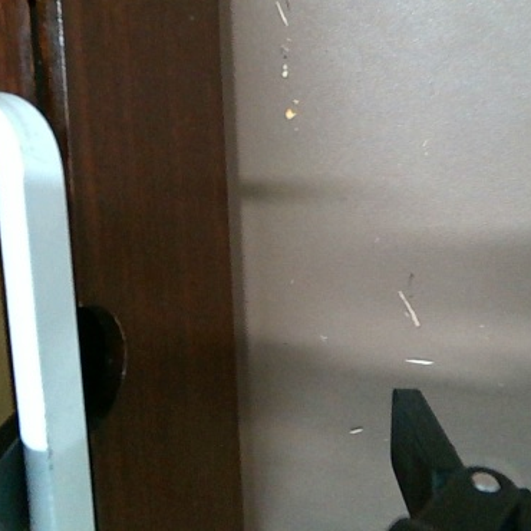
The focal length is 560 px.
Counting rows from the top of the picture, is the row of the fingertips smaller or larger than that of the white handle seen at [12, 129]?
Larger
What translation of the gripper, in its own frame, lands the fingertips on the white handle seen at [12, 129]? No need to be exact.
Left 4 cm, up 8 cm, back 4 cm
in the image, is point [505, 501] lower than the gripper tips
Yes
